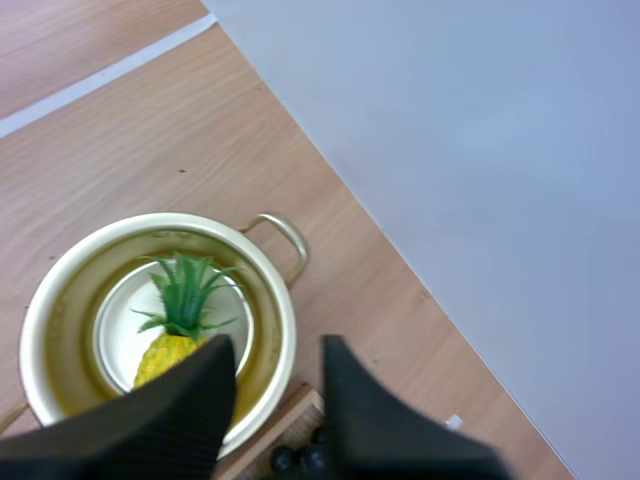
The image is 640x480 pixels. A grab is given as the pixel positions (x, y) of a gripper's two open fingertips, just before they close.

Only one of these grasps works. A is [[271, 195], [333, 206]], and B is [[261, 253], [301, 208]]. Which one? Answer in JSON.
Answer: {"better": "B", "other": "misses"}

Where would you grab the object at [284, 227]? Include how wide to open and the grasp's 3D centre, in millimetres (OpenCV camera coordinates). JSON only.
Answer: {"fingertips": [[269, 243], [290, 216]], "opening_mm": 31, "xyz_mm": [-37, -12, 339]}

